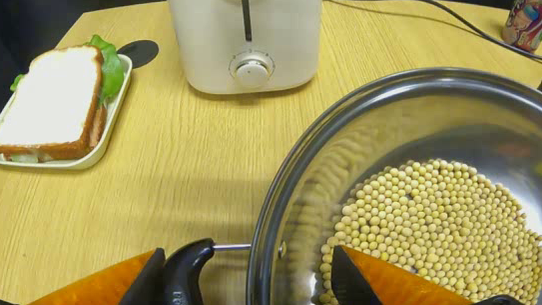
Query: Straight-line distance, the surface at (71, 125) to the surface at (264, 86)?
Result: 0.159 m
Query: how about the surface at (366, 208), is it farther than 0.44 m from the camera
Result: no
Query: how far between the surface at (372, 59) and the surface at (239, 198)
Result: 0.214 m
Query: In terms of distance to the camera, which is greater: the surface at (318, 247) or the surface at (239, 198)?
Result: the surface at (239, 198)
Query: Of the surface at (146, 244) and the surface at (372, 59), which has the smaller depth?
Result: the surface at (146, 244)
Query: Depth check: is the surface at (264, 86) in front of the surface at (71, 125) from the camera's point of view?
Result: no
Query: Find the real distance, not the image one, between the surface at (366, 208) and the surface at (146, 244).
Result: 0.147 m
